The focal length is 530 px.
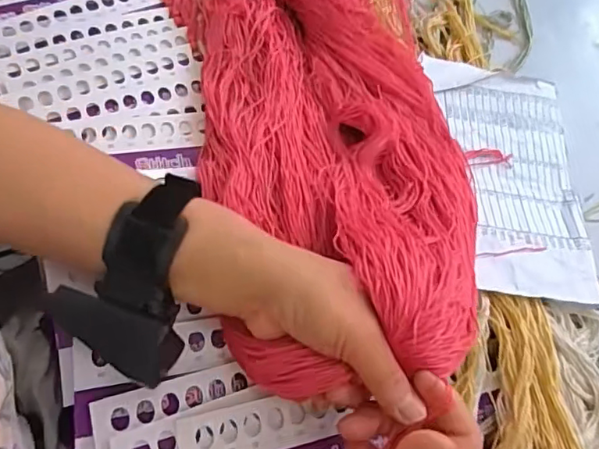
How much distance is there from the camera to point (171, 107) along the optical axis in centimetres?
40.3

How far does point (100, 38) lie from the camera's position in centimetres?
41.5

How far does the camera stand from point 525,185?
0.433 m

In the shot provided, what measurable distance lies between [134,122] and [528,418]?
328 millimetres

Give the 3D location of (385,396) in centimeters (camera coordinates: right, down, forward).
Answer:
(4.3, 8.5, 27.8)

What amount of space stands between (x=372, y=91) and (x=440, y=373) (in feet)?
0.699

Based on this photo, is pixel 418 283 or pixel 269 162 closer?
pixel 418 283

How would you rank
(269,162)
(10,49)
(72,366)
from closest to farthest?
(72,366)
(269,162)
(10,49)

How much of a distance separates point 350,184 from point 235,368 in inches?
5.33

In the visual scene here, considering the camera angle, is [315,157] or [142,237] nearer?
[142,237]

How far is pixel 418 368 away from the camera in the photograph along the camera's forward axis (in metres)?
0.285

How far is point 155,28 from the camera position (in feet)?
1.417

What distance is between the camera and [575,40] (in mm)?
511

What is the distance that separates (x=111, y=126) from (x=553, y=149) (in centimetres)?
36.2

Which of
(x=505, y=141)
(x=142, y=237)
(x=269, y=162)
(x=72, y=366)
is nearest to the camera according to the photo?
(x=142, y=237)

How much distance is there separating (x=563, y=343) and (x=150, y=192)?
29.4cm

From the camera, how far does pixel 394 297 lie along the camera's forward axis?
0.273 meters

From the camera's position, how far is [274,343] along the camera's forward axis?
0.290 m

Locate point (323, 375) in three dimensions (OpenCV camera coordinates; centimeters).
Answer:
(1.3, 7.6, 28.2)

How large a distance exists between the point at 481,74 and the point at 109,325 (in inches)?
14.33

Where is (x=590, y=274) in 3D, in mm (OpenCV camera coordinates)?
(216, 36, 400)

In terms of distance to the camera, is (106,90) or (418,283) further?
(106,90)

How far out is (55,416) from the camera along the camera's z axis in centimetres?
36.4
